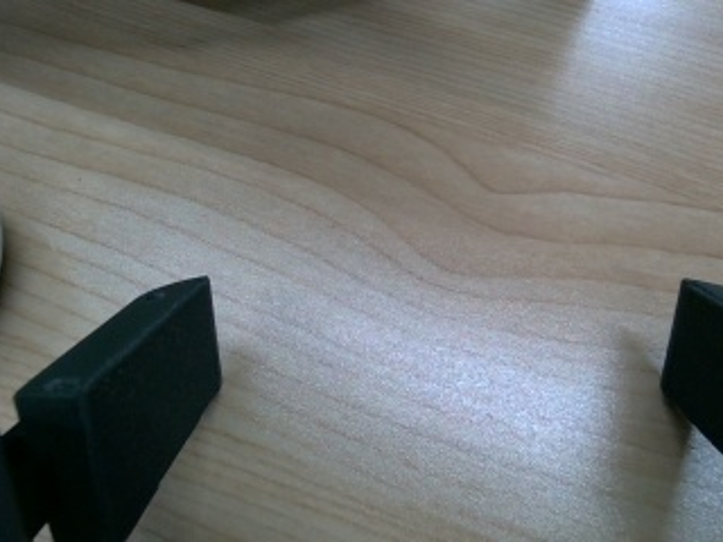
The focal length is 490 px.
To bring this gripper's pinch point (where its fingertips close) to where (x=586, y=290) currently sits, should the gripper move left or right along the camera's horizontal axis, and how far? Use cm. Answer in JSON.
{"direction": "right", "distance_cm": 4.7}

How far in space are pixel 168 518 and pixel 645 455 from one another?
0.113 metres

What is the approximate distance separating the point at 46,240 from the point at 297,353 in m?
0.082

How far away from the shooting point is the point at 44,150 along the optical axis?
0.166 metres

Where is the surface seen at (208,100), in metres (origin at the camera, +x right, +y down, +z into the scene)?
(-0.053, -0.060, 0.177)

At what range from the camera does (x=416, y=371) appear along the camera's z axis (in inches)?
4.99

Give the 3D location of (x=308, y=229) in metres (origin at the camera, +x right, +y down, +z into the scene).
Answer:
(-0.015, -0.012, 0.147)

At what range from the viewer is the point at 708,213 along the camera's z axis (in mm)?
145

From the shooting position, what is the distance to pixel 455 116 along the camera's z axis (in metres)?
0.169

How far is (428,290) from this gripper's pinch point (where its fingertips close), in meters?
0.026

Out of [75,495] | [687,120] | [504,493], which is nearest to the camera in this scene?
[75,495]

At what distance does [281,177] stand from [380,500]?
0.099 metres

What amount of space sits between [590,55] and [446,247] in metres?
0.106

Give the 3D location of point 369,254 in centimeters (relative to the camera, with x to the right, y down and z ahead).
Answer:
(0.3, -0.5, 14.2)

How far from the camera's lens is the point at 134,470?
7.0 cm

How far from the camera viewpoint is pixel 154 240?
0.148 meters

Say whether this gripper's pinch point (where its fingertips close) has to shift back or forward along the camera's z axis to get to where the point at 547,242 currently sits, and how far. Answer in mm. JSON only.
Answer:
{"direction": "forward", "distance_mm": 30}

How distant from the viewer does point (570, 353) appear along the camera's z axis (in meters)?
0.127

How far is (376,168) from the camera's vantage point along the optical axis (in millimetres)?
158

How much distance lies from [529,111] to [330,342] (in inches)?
4.20

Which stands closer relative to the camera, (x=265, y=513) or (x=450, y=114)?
(x=265, y=513)

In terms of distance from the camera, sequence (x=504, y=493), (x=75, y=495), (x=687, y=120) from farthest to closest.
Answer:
(x=687, y=120), (x=504, y=493), (x=75, y=495)

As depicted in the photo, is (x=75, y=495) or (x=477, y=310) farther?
(x=477, y=310)

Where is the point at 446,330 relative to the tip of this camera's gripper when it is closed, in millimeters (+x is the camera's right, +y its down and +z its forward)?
(6, 10, 20)

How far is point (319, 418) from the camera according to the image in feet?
0.401

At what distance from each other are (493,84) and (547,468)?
13.0cm
